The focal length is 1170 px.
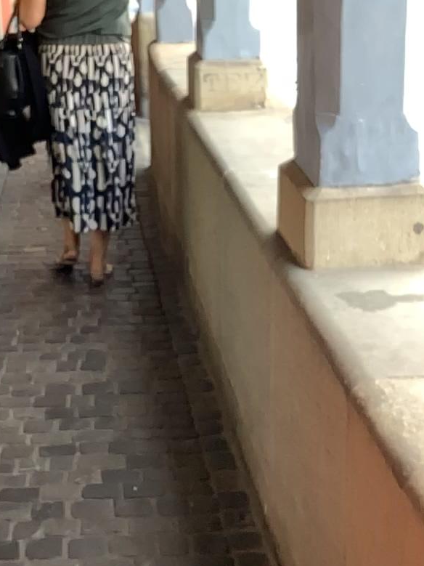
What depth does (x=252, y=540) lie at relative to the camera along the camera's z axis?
9.25 feet

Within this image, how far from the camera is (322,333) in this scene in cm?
217

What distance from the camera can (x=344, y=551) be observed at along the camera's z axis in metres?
2.09

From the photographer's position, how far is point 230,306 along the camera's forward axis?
3261mm

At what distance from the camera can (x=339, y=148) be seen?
2463mm

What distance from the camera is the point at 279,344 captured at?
2498 mm

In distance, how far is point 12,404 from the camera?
3.53 m

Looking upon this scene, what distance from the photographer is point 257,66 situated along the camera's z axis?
437 centimetres

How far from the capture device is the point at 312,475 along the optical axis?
2.23 metres

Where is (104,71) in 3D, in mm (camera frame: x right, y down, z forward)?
(-409, -809, 4453)
